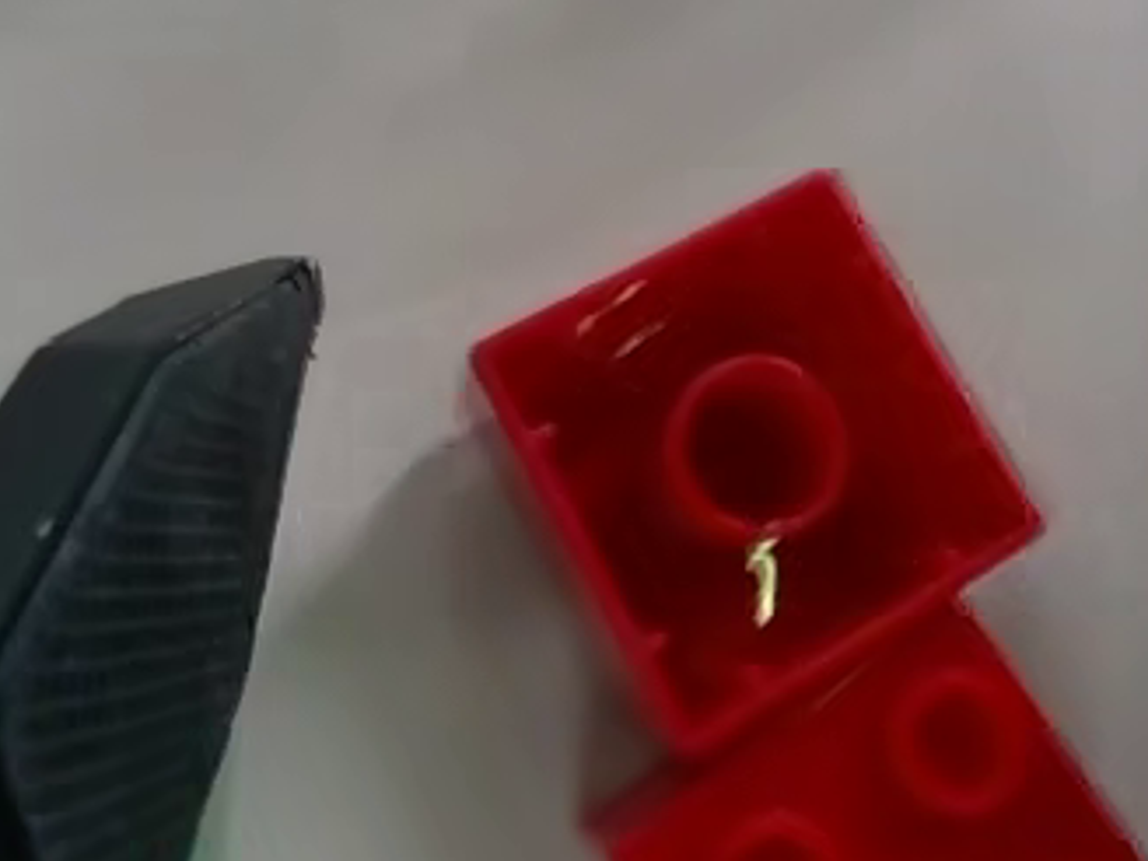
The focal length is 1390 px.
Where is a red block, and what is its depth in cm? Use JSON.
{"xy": [740, 414], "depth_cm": 10.8}
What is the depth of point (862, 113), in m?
0.14
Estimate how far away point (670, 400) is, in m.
0.11
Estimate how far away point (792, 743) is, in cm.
10.1
